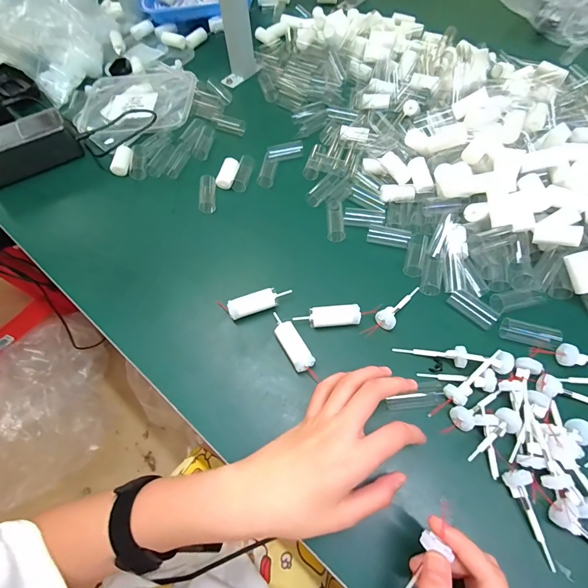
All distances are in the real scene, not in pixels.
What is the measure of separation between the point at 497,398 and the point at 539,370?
0.160 feet

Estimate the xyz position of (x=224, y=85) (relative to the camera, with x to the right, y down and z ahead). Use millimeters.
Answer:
(-117, -352, 577)

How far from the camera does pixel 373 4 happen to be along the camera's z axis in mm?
756

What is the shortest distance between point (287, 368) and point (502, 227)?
0.278 m

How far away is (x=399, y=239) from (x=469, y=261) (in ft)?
0.260

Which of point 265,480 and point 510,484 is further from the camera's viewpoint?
point 510,484

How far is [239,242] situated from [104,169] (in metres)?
0.221

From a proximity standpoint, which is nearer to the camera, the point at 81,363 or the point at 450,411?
the point at 450,411

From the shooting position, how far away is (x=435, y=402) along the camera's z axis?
31.3 centimetres

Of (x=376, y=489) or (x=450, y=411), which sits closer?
(x=376, y=489)

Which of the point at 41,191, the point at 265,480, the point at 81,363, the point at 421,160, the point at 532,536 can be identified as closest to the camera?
the point at 265,480

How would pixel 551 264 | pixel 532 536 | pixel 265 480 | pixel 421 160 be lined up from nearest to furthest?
pixel 265 480, pixel 532 536, pixel 551 264, pixel 421 160

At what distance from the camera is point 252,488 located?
0.771 feet

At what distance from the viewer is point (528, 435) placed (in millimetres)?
288

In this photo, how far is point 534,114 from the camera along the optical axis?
0.431m

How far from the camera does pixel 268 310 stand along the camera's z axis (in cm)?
36.3

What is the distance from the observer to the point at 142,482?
0.933 feet

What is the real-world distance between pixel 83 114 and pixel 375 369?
0.580m

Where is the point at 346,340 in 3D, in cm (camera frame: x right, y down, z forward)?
(5.5, 4.8, 35.4)

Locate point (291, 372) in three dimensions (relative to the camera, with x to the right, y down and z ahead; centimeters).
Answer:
(-0.2, 7.7, 33.6)

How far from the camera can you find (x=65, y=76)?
1.878ft

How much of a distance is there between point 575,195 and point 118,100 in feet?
2.069

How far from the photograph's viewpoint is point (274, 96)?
553 millimetres
